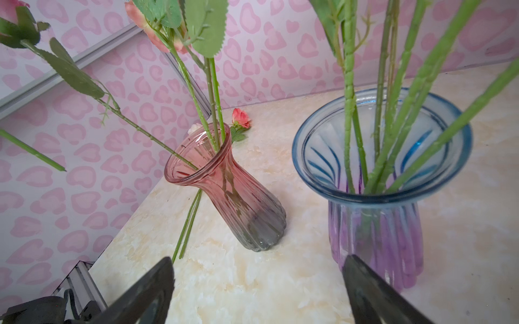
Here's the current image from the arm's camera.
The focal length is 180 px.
Distance of the pink-to-grey vase at pixel (224, 193) from the gripper fingertips?
approx. 0.158 meters
Distance of the blue-and-purple vase at pixel (374, 229) from the gripper fingertips?
approx. 0.114 meters
